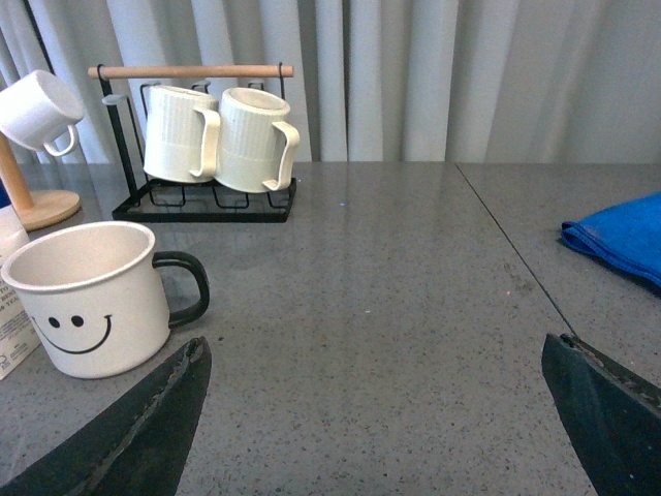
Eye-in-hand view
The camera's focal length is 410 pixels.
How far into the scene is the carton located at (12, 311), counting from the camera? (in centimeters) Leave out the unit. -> 29.5
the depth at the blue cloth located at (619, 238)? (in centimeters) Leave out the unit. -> 42.1
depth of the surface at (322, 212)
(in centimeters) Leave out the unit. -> 54.3
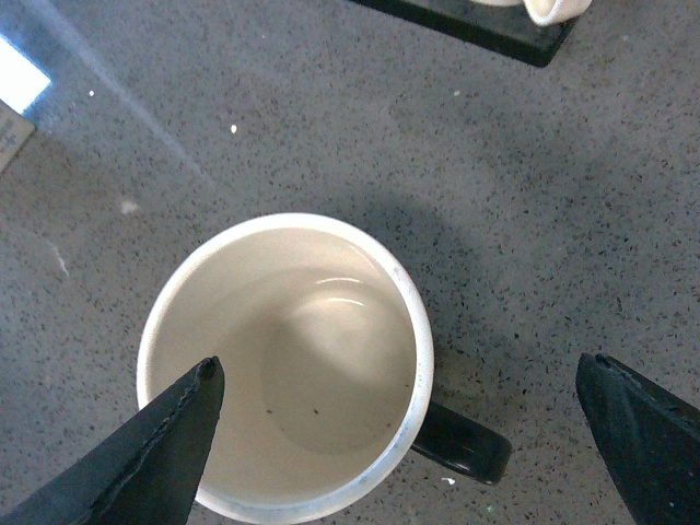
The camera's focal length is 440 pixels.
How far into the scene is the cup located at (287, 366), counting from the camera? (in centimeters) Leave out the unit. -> 22.4
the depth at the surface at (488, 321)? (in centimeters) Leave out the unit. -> 22.0
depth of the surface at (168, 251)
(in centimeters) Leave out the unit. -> 26.3
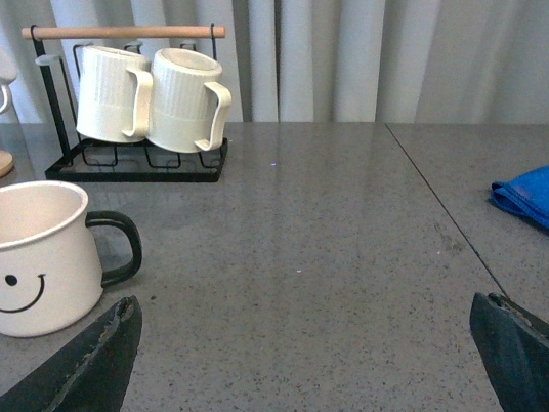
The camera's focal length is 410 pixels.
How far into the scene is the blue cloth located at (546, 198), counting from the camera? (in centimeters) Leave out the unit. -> 43.1
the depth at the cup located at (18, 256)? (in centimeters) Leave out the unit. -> 24.5
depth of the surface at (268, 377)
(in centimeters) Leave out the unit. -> 26.2
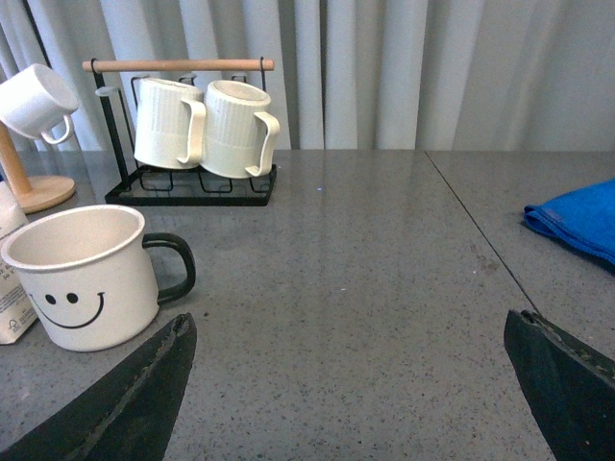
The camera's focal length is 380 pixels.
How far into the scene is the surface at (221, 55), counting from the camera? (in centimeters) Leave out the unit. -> 66.9
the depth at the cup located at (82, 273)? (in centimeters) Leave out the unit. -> 25.0
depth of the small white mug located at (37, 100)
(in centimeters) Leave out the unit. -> 45.9
